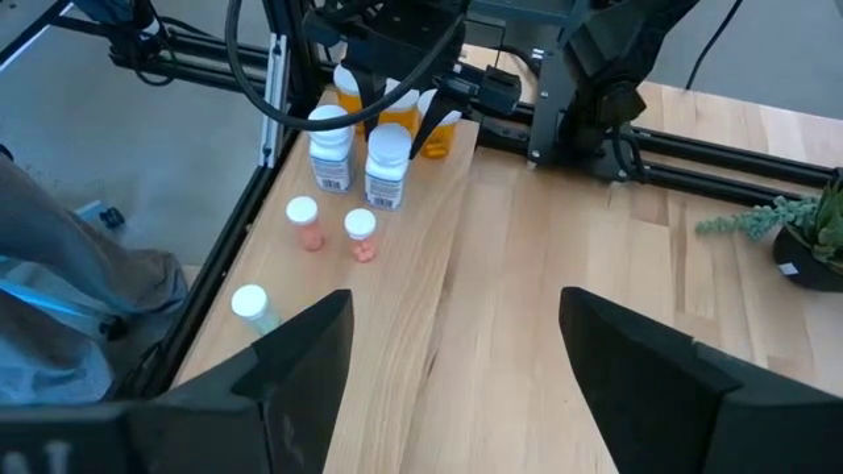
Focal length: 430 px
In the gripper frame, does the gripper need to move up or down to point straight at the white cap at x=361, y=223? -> It's down.
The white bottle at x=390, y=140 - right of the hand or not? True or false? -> False
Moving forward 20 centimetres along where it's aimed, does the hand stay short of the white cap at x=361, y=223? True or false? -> True
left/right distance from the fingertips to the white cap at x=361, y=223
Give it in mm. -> Approximately 62 millimetres to the left.
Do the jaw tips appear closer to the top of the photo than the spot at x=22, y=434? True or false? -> True.
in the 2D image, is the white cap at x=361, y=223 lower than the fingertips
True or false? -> False.
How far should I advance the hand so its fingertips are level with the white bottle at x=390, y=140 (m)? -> Something like 0.295 metres.
